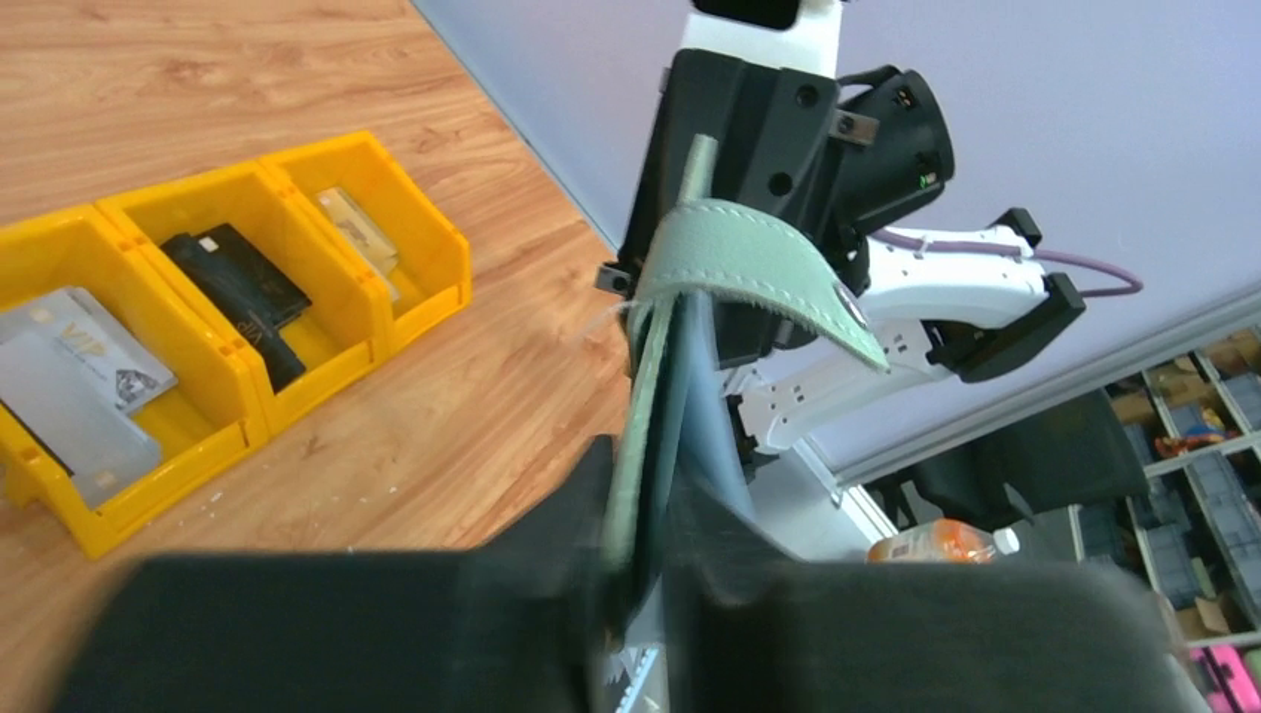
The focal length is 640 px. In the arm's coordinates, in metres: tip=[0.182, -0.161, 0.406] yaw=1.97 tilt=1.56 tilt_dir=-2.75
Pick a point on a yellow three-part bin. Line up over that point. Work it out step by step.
Yellow three-part bin: at (85, 245)
Spot straight below the gripper: (239, 703)
Offset right in the image ≈ -0.194 m
Offset up in the image ≈ 0.225 m
Image right, in the arm's axes = (cos(yaw), sin(yaw)) = (cos(1.97), sin(1.97)) = (-0.389, 0.921)
Image up, in the arm's axes = (-sin(yaw), cos(yaw)) = (-0.921, -0.389)
Move = offset right × image right + offset up × image up = -0.194 × (-0.389, 0.921) + 0.225 × (-0.921, -0.389) = (-0.132, -0.266) m
Target = tip + move = (0.182, -0.161) + (-0.132, -0.266) = (0.050, -0.427) m
Distance to move = √((-0.132)² + (-0.266)²) = 0.297 m
Lined up already (within 0.02 m)? 0.297 ≥ 0.02, so no
